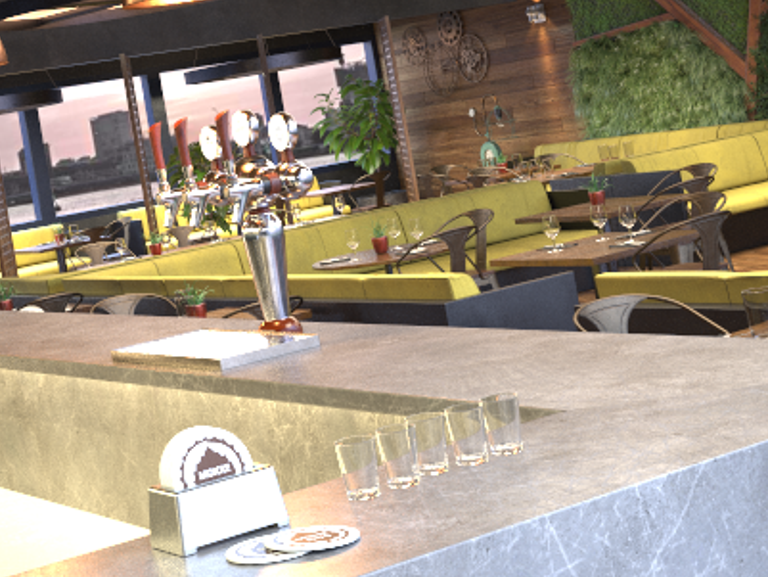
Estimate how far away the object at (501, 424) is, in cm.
182.7
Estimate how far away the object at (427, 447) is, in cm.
179.2
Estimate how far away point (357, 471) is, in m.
1.710
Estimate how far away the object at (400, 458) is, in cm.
175.4
